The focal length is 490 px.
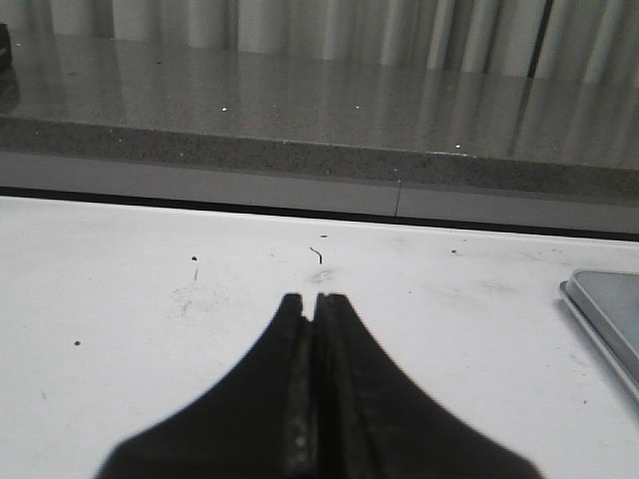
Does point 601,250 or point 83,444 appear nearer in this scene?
point 83,444

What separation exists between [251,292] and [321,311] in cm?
33.6

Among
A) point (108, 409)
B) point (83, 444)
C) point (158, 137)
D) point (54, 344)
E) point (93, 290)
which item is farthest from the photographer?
point (158, 137)

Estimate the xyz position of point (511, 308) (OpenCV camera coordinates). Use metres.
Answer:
(0.177, 0.084, 0.454)

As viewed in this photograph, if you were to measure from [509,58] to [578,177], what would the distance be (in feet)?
2.126

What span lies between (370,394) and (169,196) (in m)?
0.546

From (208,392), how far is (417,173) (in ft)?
1.700

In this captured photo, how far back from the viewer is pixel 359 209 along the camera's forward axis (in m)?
0.599

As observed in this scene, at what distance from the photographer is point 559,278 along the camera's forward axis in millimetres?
513

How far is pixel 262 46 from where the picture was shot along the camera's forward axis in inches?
42.92

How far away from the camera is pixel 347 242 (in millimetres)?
542

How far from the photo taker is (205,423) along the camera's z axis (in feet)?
0.214

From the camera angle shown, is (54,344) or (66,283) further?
(66,283)

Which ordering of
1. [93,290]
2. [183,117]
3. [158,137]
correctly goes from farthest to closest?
[183,117] > [158,137] > [93,290]

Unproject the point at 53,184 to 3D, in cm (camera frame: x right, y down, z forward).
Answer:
(-31.2, -3.9, 57.6)

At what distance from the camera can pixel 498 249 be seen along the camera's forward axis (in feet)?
1.832

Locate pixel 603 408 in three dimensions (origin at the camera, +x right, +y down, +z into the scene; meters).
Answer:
(0.202, 0.136, 0.351)

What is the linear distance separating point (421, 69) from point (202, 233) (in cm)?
75.7

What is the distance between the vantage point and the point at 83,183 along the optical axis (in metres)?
0.576

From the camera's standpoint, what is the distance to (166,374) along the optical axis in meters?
0.343

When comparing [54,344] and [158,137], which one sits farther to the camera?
[158,137]

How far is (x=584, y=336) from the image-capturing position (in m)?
0.426

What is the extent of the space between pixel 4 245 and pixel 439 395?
41.7 cm
